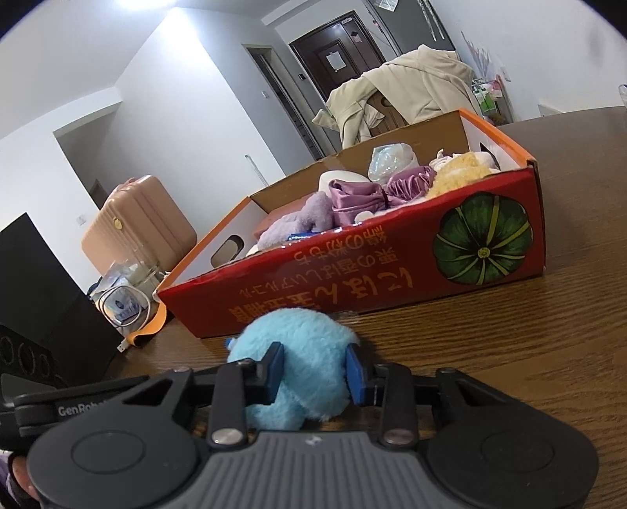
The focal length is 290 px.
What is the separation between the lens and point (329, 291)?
0.642ft

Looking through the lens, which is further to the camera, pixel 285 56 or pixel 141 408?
pixel 285 56

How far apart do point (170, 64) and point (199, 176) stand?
1.382 metres

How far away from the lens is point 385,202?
0.848ft

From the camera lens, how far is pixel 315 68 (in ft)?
11.992

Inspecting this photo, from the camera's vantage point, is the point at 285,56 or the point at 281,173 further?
the point at 285,56

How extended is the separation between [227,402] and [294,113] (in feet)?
12.769

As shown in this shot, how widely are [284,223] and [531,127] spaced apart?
0.406 meters

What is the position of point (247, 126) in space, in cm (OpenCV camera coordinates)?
(-65.7, -150.8, 246.2)

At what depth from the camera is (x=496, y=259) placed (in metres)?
0.143

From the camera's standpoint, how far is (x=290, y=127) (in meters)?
3.062

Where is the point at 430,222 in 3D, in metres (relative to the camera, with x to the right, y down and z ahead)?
(0.059, -0.031, 0.141)

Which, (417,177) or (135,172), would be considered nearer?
(417,177)

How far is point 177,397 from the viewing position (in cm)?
6.9

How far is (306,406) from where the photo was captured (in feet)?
0.417

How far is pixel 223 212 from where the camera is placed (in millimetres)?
3227

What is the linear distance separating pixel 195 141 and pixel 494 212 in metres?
3.263

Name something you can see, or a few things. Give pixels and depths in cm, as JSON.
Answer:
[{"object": "red box", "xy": [352, 266], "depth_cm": 17.5}, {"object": "light-blue plush toy", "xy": [301, 333], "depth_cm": 14.2}, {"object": "yellow plush", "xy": [458, 176], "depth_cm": 16.8}, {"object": "pink suitcase", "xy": [137, 223], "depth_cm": 53.8}]
